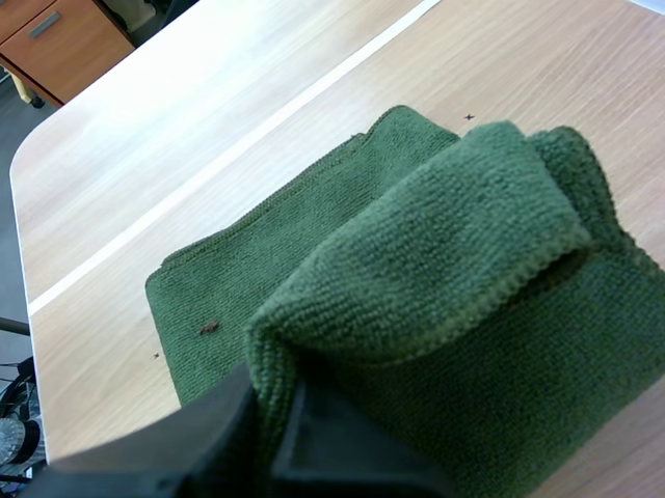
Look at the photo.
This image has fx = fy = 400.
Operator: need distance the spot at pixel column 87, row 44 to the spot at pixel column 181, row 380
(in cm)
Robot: Roughly 199.8 cm.
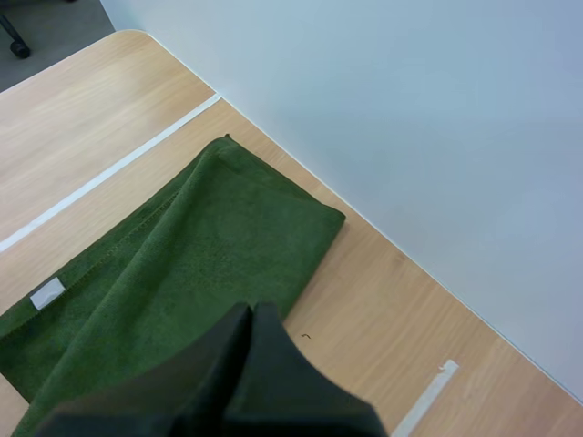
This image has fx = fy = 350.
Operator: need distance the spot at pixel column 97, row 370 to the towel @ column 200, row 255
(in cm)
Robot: Roughly 14.8 cm.
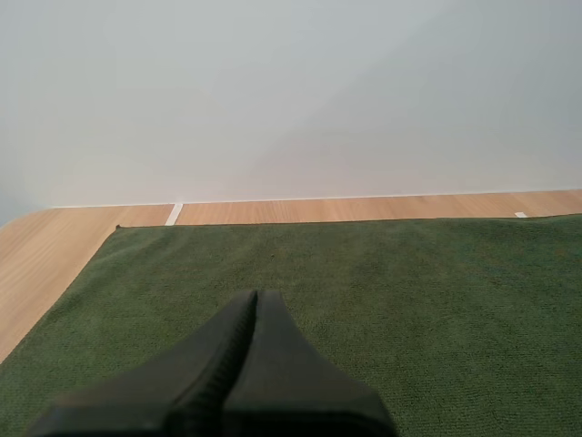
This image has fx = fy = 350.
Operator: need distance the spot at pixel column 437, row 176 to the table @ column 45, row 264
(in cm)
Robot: Roughly 48.9 cm.
